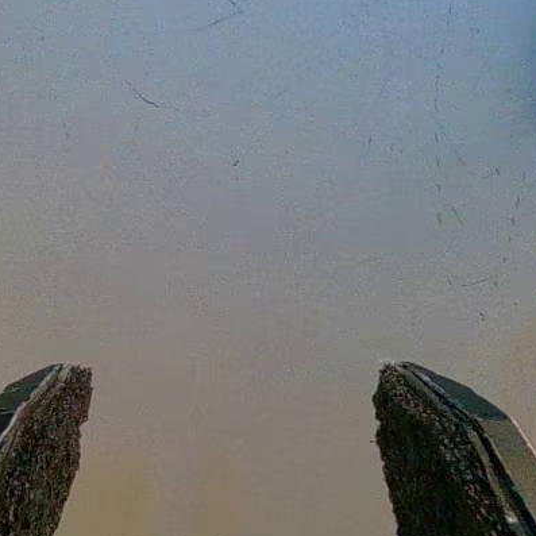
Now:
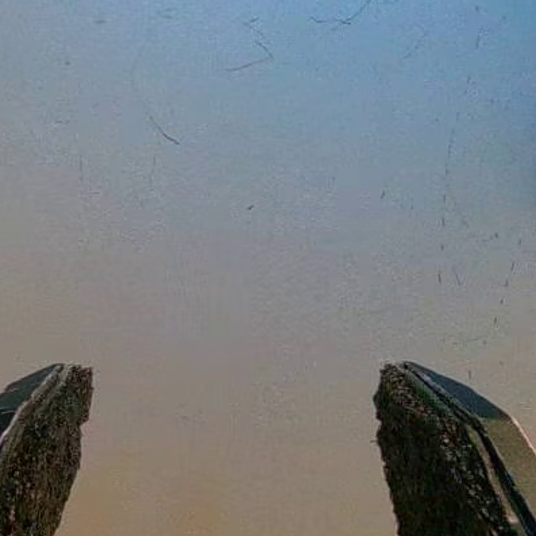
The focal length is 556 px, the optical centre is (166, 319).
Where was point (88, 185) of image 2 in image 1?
[75, 157]
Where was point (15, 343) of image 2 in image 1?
[25, 316]
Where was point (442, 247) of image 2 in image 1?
[438, 188]
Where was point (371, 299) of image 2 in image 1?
[370, 246]
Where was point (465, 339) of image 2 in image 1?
[472, 280]
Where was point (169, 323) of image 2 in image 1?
[169, 285]
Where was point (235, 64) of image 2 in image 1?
[205, 21]
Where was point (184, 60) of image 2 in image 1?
[153, 23]
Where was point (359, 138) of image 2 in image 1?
[340, 83]
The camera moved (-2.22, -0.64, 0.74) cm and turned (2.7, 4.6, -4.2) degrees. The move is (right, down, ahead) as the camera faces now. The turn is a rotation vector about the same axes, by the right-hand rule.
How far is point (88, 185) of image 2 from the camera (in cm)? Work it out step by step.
Same point in image 1: (75, 157)
Lens distortion: small
Without the rotation = (75, 157) rotated by (-2.7, -4.6, 4.2) degrees = (41, 175)
Shift in x = 41 - 88 = -47 px
Pixels from centre = 41 - 166 = -125 px
Depth = (focal length * move right - pixels from centre * move ahead) / shift = (556 * (-2.22) - (-125) * 0.74) / (-47) = (-1234.32 - (-92.5)) / (-47) = -1141.82 / (-47) = 24.3 cm
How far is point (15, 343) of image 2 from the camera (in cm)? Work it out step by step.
Same point in image 1: (25, 316)
Lens distortion: small
Without the rotation = (25, 316) rotated by (-2.7, -4.6, 4.2) degrees = (-24, 330)
Shift in x = -24 - 15 = -39 px
Pixels from centre = -24 - 166 = -190 px
Depth = (focal length * move right - pixels from centre * move ahead) / shift = (556 * (-2.22) - (-190) * 0.74) / (-39) = (-1234.32 - (-140.6)) / (-39) = -1093.72 / (-39) = 28.0 cm
